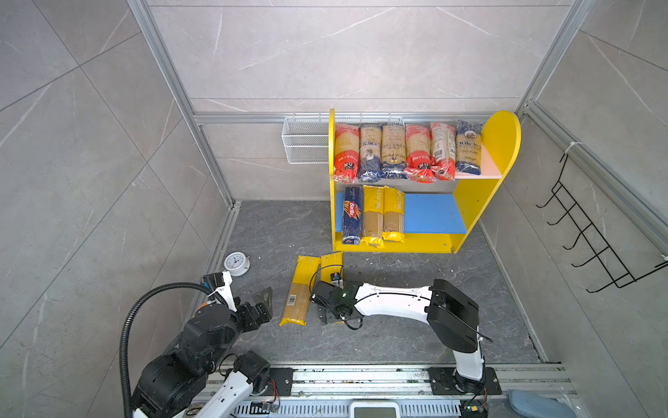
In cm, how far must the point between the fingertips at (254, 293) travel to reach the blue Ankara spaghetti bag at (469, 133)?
80.7
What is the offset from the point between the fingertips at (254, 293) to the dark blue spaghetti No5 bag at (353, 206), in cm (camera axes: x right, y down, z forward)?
26.7, -24.2, 31.9
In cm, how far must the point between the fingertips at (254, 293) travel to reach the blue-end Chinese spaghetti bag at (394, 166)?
50.2
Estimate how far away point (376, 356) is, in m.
0.80
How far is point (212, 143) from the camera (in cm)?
103.8
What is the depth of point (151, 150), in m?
0.76
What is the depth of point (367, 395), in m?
0.73
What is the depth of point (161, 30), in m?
0.74
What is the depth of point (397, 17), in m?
0.71
